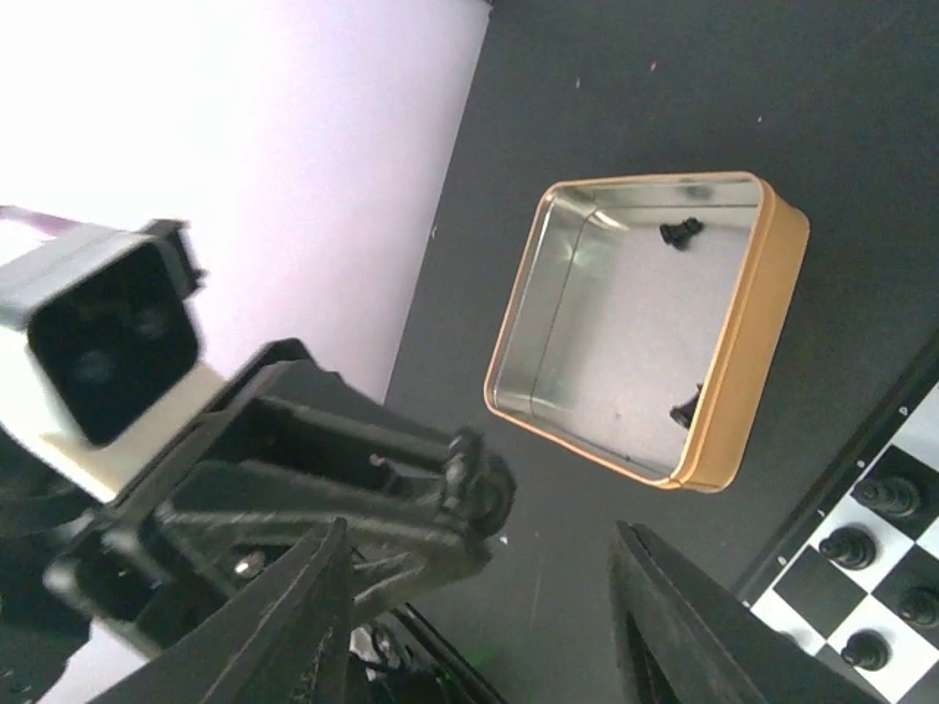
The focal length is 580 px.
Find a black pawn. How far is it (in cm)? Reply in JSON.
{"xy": [848, 549], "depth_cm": 26.2}
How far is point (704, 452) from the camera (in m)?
0.313
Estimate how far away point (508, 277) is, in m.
0.545
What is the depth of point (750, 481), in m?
0.329
